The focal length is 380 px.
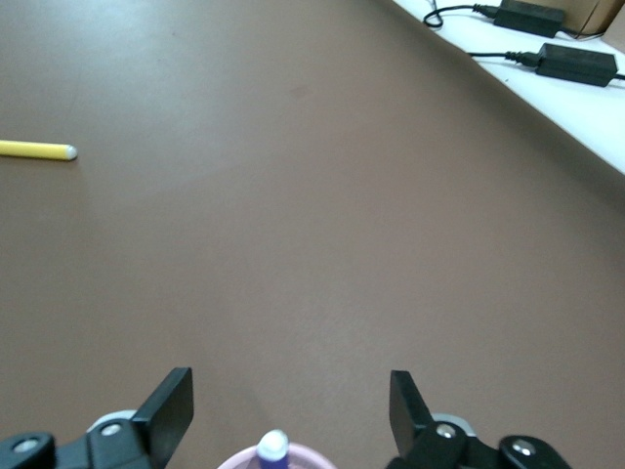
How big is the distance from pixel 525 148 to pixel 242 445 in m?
0.46

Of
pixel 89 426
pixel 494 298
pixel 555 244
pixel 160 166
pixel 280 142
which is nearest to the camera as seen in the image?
pixel 89 426

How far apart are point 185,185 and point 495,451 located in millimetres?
396

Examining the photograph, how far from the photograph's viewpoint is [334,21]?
636 mm

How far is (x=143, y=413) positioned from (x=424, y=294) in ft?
0.95

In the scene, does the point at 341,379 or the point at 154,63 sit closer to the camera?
the point at 341,379

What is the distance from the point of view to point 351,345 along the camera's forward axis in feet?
1.08

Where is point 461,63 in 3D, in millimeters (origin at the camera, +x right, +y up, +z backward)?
(224, 270, -576)

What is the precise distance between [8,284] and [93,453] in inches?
13.55

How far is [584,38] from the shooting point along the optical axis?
2.057ft

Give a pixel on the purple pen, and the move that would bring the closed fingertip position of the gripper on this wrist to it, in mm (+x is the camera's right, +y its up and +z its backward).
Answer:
(272,447), offset (-19, -82, -97)

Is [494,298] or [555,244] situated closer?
[494,298]

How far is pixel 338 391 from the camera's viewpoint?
1.013 feet

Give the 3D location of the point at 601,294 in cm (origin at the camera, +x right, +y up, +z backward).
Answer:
(27.7, -5.4, -36.3)

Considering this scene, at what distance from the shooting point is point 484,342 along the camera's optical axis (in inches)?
13.17

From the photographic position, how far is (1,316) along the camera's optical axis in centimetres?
33.5

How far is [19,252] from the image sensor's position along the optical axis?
372 millimetres

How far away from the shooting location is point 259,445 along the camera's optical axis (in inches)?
10.49
